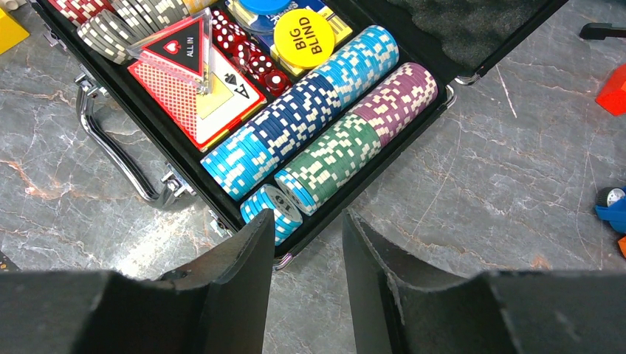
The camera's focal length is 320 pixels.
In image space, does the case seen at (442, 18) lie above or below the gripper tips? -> The case seen at (442, 18) appears above the gripper tips in the image.
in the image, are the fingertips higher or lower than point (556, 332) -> The fingertips are higher in the image.
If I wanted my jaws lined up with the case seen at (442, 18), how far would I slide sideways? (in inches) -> 4.0 inches to the right, roughly.
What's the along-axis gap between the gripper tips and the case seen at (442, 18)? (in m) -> About 0.167 metres.
